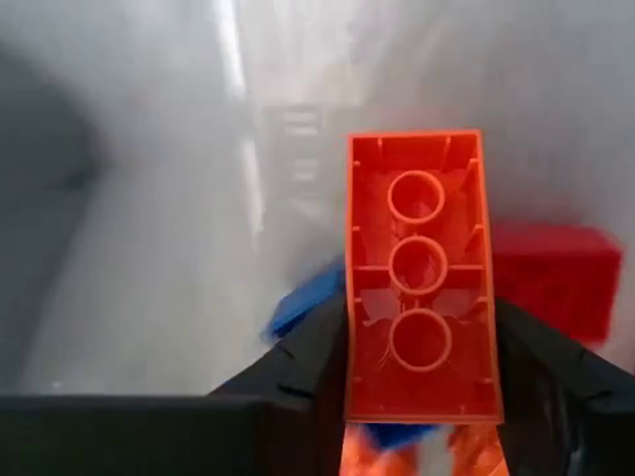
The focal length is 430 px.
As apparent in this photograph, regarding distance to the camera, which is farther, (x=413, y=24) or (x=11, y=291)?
(x=11, y=291)

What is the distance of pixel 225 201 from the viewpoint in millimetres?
149

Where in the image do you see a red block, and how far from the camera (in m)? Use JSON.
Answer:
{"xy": [557, 278], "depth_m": 0.109}

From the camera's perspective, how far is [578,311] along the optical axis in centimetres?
11.1

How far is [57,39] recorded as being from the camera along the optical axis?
0.138 metres

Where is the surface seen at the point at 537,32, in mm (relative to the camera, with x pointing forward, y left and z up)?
(112, -61, 57)

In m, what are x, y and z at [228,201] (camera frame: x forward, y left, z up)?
(0.149, 0.030, 0.012)

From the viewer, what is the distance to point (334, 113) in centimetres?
13.1

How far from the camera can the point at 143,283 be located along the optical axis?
16.9 centimetres

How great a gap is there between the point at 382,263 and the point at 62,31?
121 mm

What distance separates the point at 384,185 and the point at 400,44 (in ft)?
0.157

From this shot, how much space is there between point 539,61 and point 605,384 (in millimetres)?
93

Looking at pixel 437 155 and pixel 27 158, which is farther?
pixel 27 158

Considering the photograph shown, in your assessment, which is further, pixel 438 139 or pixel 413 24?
pixel 413 24

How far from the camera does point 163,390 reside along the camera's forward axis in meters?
0.189

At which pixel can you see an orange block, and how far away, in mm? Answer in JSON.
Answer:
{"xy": [418, 271], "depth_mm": 91}

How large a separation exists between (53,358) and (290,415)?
17.7cm

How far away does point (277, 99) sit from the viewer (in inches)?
5.23

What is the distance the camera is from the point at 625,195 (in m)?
0.124
